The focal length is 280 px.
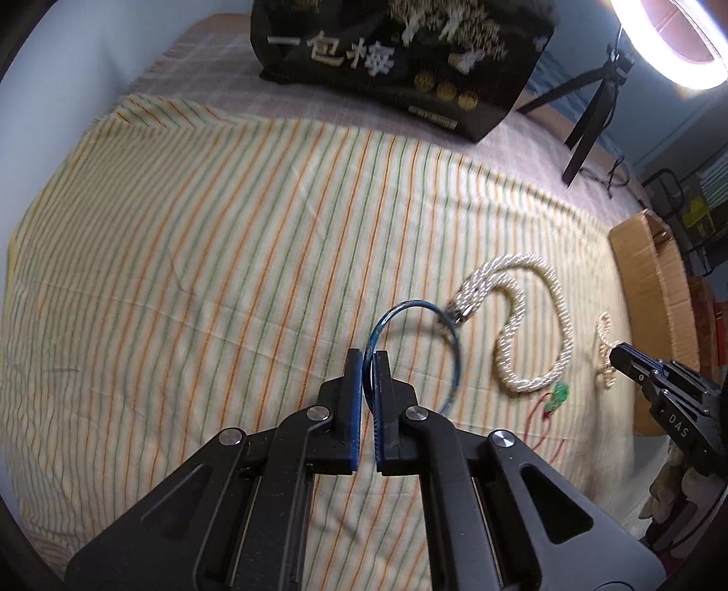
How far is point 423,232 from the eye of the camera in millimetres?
176

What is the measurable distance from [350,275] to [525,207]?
171 mm

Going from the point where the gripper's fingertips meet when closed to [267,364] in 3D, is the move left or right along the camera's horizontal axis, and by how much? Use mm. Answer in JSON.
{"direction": "left", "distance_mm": 48}

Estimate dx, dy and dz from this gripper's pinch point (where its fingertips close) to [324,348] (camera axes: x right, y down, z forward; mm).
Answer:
(-20, -3, 10)

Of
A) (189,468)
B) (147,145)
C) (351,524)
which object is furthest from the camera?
(147,145)

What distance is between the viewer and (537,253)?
19.7cm

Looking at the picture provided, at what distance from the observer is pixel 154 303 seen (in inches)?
4.85

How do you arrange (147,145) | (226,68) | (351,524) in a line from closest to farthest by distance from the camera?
(351,524), (147,145), (226,68)

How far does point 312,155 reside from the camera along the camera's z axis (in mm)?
174

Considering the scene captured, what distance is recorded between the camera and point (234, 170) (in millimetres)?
158

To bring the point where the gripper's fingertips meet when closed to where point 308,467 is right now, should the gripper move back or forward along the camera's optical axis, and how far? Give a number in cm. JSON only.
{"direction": "back", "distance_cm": 7.0}

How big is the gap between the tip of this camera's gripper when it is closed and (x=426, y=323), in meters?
0.047

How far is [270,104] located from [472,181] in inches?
7.10

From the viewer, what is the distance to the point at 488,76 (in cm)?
16.2

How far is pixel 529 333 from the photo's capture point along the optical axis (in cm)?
17.3

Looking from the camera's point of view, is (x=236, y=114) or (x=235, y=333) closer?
(x=235, y=333)

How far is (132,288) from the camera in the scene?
12.1 cm

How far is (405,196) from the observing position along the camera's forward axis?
18.1cm

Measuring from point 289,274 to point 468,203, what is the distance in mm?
138

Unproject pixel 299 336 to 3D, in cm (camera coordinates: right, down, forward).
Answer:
(-3.3, 2.5, 13.9)

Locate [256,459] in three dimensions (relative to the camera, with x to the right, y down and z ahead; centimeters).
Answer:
(-2.9, 4.7, 6.1)

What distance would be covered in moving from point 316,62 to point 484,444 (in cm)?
27.4

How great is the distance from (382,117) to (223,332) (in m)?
0.206

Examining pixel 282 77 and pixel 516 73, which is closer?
pixel 516 73

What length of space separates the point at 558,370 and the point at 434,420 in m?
0.153

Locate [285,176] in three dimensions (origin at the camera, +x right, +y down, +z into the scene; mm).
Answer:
(-51, -71, 165)
